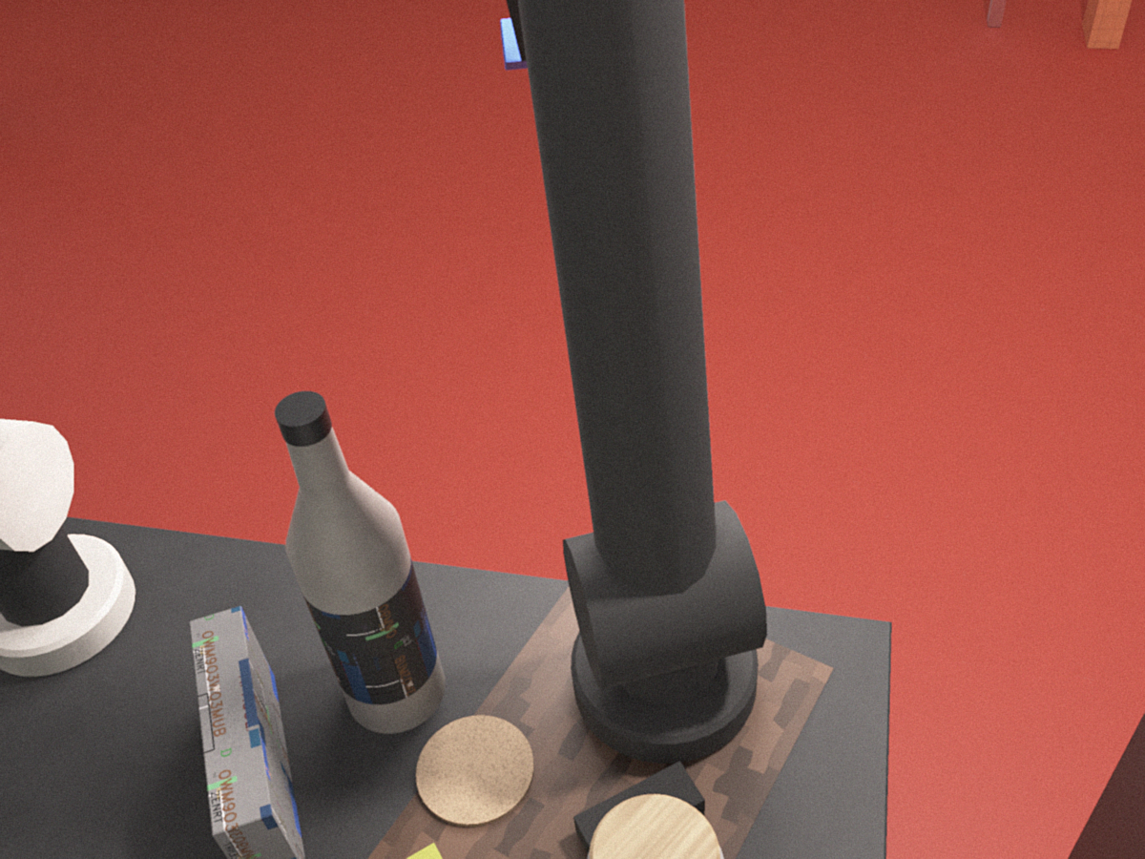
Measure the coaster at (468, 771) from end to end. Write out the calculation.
True size ≈ 8.4 cm
Edge pixels: (417, 782), (532, 759)
Size in the image = sqrt((532 - 417)^2 + (782 - 759)^2) = 117 px
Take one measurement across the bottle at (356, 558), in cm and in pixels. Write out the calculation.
True size ≈ 7.3 cm
Edge pixels: (298, 582), (405, 539)
Size in the image = sqrt((405 - 298)^2 + (582 - 539)^2) = 115 px
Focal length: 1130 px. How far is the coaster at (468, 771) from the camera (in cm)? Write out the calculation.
Distance from the camera = focal length * true size / size in the image = 1130 * 8.4 / 117 = 81.1 cm
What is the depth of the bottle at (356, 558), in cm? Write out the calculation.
Distance from the camera = focal length * true size / size in the image = 1130 * 7.3 / 115 = 71.7 cm
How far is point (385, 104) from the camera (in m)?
2.900
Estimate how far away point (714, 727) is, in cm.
78.7
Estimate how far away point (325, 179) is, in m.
2.663
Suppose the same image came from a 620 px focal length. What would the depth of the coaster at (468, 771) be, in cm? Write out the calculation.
Distance from the camera = focal length * true size / size in the image = 620 * 8.4 / 117 = 44.5 cm
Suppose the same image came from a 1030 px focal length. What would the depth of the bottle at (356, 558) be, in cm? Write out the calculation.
Distance from the camera = focal length * true size / size in the image = 1030 * 7.3 / 115 = 65.4 cm
